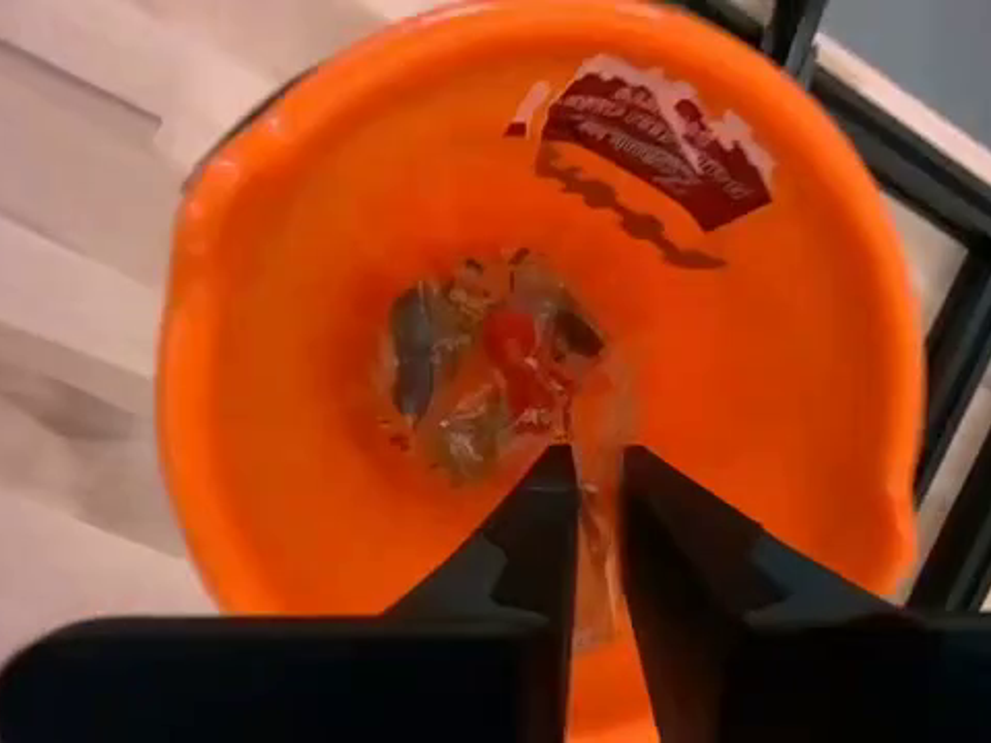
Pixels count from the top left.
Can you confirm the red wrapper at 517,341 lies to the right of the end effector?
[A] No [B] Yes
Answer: A
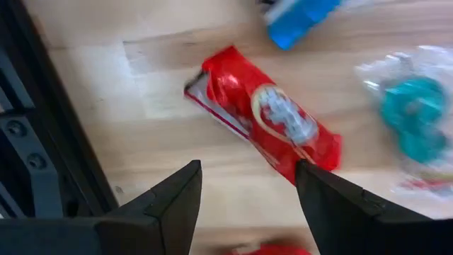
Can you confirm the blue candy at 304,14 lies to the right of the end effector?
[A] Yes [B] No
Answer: A
